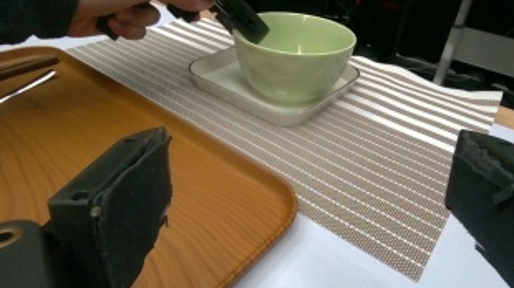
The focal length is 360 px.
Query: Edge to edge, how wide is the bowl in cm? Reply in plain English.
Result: I'd put it at 10.3 cm.
